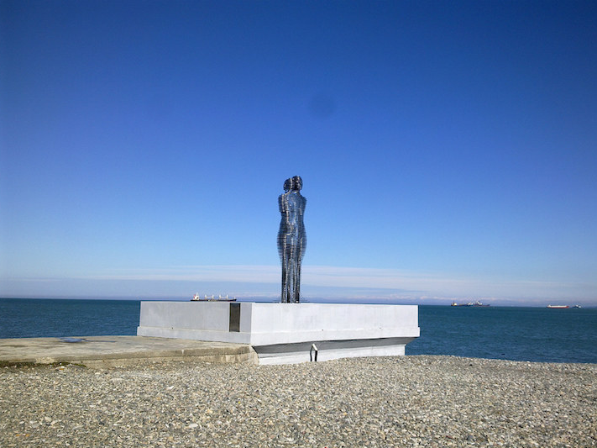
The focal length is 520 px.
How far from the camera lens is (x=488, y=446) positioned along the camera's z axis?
6.35m

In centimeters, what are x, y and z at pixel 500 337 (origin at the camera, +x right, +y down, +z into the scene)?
(1930, 1087, 4996)

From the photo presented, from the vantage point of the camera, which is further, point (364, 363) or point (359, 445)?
point (364, 363)

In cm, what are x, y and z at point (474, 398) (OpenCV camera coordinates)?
(307, 304, 908)

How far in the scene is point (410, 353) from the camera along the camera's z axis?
99.8 feet

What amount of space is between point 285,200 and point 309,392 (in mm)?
7357

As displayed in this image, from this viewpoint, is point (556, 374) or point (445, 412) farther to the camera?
point (556, 374)

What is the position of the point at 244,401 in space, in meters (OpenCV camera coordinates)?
(-0.76, 2.52, 7.42)

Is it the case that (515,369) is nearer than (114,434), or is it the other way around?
(114,434)

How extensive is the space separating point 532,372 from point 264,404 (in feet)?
34.5

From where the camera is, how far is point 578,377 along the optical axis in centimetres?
1409

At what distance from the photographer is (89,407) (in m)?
6.59

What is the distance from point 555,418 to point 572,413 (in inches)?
26.7

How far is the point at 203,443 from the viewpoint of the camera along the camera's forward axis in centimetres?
573

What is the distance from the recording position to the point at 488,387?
10.4 metres

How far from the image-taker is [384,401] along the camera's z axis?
824 cm

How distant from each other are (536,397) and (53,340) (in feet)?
34.4

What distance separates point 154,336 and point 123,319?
2251 inches

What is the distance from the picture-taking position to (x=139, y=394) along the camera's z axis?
289 inches

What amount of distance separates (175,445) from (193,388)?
2365 mm

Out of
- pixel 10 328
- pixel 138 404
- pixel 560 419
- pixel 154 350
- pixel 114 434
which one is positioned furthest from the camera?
pixel 10 328

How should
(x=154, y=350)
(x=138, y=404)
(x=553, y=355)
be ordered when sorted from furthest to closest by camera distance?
(x=553, y=355)
(x=154, y=350)
(x=138, y=404)

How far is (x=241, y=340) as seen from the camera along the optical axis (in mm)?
12209
